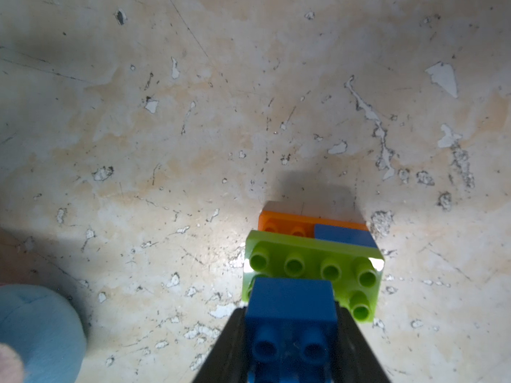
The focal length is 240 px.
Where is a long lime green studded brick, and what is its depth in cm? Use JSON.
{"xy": [278, 255], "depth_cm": 11.1}
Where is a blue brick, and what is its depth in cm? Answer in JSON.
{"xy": [290, 312], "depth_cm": 8.2}
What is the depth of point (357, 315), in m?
0.113
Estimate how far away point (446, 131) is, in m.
0.132
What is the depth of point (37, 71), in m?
0.144
